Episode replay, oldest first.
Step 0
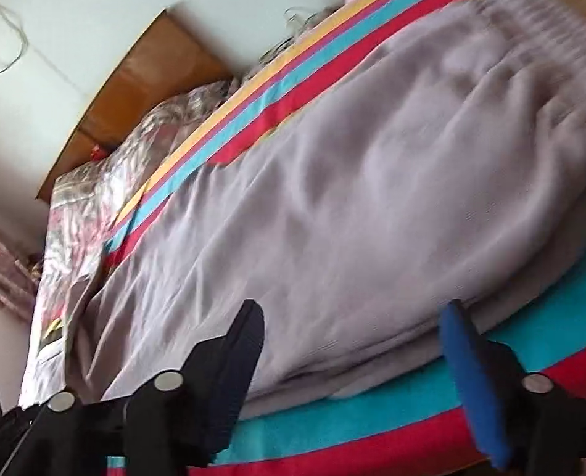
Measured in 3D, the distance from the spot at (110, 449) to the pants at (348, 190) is 18.1 cm.
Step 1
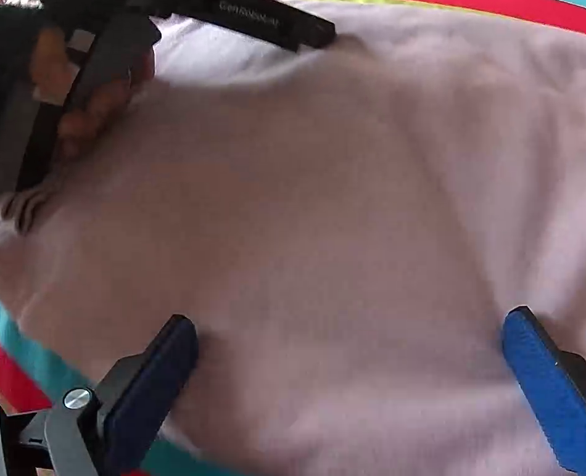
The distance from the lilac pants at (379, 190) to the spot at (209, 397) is 9.4 cm.
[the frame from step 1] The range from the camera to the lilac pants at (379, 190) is 13.7 cm.
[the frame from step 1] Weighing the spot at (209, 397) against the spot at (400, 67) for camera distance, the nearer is the spot at (209, 397).
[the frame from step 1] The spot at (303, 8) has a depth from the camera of 23.8 cm.
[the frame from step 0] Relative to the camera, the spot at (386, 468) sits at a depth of 13.8 cm.
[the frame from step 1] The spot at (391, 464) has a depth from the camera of 8.9 cm.
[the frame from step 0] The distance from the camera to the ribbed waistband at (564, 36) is 14.3 cm.
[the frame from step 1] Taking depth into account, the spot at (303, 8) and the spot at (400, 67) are 11.3 cm apart.
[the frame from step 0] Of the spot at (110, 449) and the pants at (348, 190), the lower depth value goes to the spot at (110, 449).
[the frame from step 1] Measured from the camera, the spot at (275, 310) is 12.4 cm away.
